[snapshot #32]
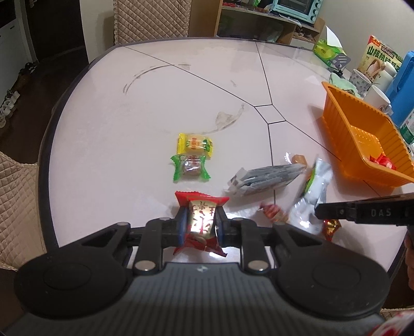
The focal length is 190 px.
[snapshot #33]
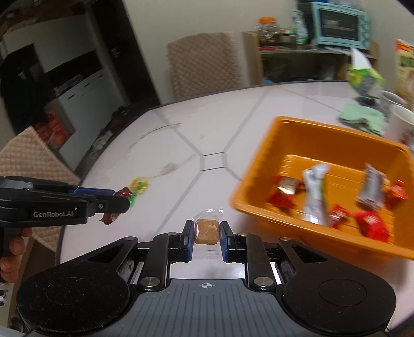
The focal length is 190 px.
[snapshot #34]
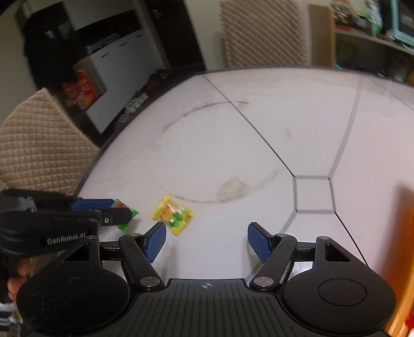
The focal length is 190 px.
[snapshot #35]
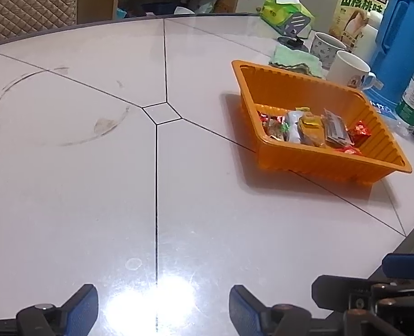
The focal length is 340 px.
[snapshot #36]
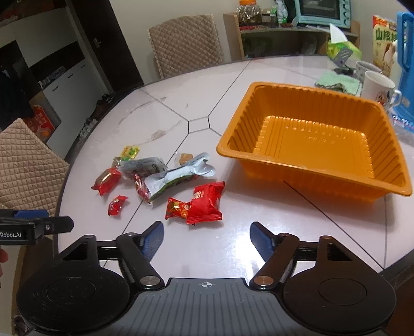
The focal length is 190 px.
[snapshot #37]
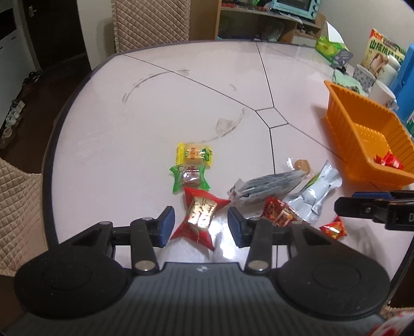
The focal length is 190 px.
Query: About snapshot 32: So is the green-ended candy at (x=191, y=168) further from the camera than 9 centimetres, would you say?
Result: Yep.
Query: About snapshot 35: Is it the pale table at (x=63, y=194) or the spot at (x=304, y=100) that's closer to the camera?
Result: The pale table at (x=63, y=194).
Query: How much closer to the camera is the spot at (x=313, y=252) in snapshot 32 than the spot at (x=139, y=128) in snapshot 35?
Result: 40.6 centimetres.
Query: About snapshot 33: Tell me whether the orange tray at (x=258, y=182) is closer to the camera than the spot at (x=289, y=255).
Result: Nope.
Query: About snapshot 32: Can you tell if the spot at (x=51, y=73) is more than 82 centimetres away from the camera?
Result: Yep.
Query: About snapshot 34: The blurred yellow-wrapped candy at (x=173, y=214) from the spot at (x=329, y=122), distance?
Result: 26.1 centimetres.
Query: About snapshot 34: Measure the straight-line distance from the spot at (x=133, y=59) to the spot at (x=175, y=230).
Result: 261.1 centimetres.
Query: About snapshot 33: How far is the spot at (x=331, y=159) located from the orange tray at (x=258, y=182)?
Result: 16.5 centimetres.
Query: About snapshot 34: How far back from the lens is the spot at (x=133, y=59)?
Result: 203.7 centimetres.
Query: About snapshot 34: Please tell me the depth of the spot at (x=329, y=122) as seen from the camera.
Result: 24.5 centimetres.
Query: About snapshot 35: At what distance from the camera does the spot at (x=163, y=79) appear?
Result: 57.5 centimetres.
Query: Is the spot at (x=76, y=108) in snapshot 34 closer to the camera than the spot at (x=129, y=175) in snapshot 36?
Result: Nope.
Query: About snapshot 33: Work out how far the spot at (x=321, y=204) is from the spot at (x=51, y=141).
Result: 243.2 centimetres.
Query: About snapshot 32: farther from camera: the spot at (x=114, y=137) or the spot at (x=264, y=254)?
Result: The spot at (x=114, y=137).
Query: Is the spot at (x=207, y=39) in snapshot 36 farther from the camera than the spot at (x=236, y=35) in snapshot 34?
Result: Yep.
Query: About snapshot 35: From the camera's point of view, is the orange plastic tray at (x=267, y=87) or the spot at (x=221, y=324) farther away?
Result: The orange plastic tray at (x=267, y=87).
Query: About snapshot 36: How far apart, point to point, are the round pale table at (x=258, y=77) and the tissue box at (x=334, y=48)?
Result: 36.2 centimetres.
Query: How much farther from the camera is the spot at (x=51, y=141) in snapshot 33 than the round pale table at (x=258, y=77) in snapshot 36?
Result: 115.0 centimetres.
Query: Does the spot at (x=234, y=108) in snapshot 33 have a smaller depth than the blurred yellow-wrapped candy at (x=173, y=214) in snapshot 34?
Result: Nope.
